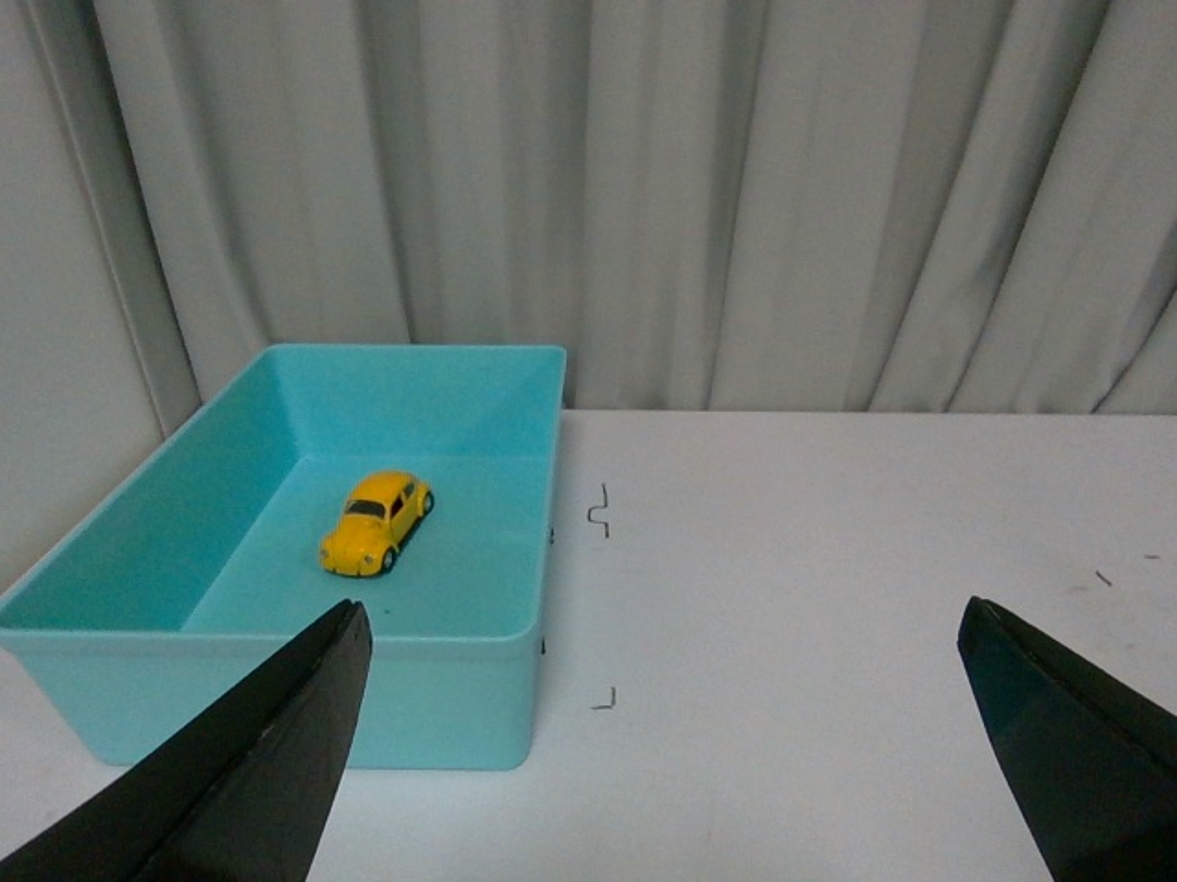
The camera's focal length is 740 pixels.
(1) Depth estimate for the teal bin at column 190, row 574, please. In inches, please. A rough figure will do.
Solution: about 18 inches
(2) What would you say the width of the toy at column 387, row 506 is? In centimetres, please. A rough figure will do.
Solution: about 5 centimetres
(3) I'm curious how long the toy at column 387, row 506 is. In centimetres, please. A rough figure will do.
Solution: about 8 centimetres
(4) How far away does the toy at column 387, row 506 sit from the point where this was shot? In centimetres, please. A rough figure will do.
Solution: about 48 centimetres
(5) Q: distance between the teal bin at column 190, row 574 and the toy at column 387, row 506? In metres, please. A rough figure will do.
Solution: about 0.13 metres
